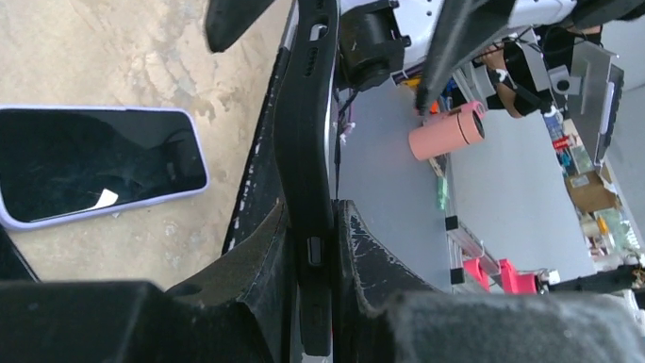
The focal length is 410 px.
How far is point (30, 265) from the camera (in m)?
0.231
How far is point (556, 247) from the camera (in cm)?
241.7
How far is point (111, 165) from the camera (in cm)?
27.7
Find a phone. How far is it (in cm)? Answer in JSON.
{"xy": [82, 162], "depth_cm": 26.2}
